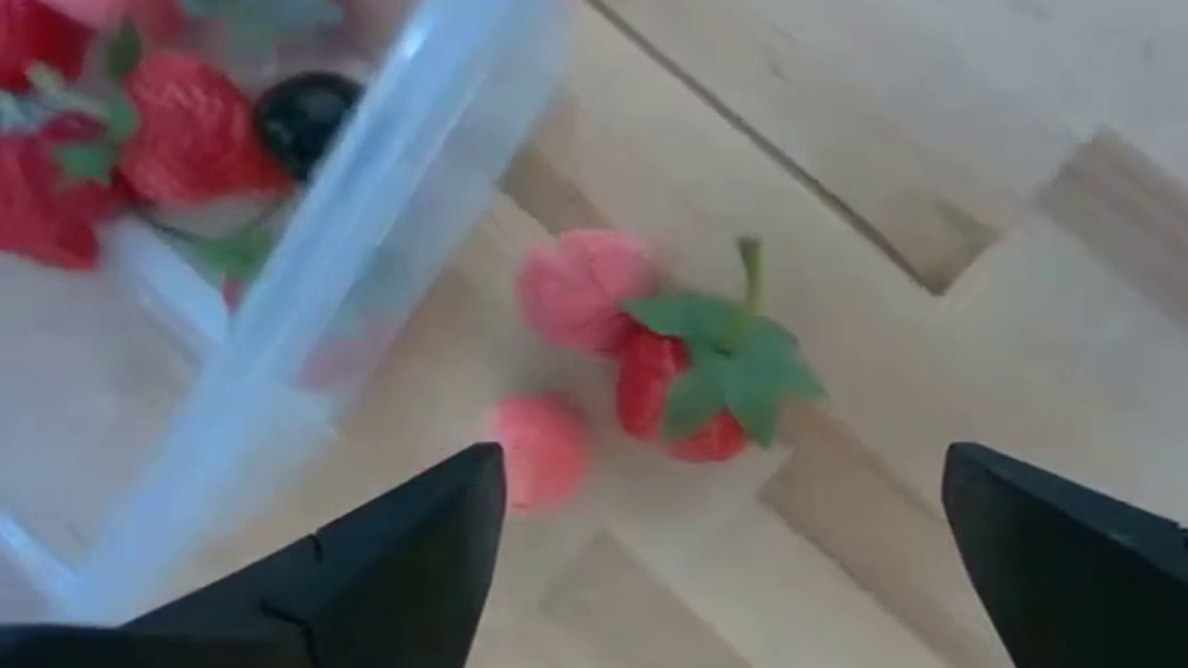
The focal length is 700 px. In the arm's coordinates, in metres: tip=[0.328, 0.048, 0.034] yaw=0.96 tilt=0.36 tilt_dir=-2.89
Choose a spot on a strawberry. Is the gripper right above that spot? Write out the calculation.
Strawberry: pixel (713, 368)
Going straight down, the gripper lands at: (767, 442)
Gap right in the image ~ -0.010 m
Gap up in the image ~ 0.014 m
Image right, in the arm's axes = (cos(yaw), sin(yaw)) = (cos(0.96), sin(0.96)) = (0.574, 0.819)
Image up, in the arm's axes = (-sin(yaw), cos(yaw)) = (-0.819, 0.574)
Move = gap right * image right + gap up * image up = -0.010 * (0.574, 0.819) + 0.014 * (-0.819, 0.574) = (-0.017, 0.000) m
New position = tip + move = (0.328, 0.048) + (-0.017, 0.000) = (0.311, 0.048) m
Length of the move = sqrt((-0.017)**2 + 0.000**2) = 0.017 m
Lined up (within 0.02 m)? 0.017 < 0.02, so yes
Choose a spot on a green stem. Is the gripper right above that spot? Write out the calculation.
Green stem: pixel (751, 248)
Going straight down, the gripper lands at: (767, 442)
Gap right in the image ~ -0.008 m
Gap up in the image ~ 0.036 m
Image right, in the arm's axes = (cos(yaw), sin(yaw)) = (cos(0.96), sin(0.96)) = (0.574, 0.819)
Image up, in the arm's axes = (-sin(yaw), cos(yaw)) = (-0.819, 0.574)
Move = gap right * image right + gap up * image up = -0.008 * (0.574, 0.819) + 0.036 * (-0.819, 0.574) = (-0.034, 0.014) m
New position = tip + move = (0.328, 0.048) + (-0.034, 0.014) = (0.294, 0.062) m
Length of the move = sqrt((-0.034)**2 + 0.014**2) = 0.037 m
Lined up (within 0.02 m)? 0.037 >= 0.02, so no
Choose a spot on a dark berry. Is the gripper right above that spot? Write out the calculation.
Dark berry: pixel (306, 107)
Going straight down, the gripper lands at: (767, 442)
Gap right in the image ~ -0.098 m
Gap up in the image ~ 0.065 m
Image right, in the arm's axes = (cos(yaw), sin(yaw)) = (cos(0.96), sin(0.96)) = (0.574, 0.819)
Image up, in the arm's axes = (-sin(yaw), cos(yaw)) = (-0.819, 0.574)
Move = gap right * image right + gap up * image up = -0.098 * (0.574, 0.819) + 0.065 * (-0.819, 0.574) = (-0.109, -0.043) m
New position = tip + move = (0.328, 0.048) + (-0.109, -0.043) = (0.219, 0.005) m
Length of the move = sqrt((-0.109)**2 + (-0.043)**2) = 0.117 m
Lined up (within 0.02 m)? 0.117 >= 0.02, so no
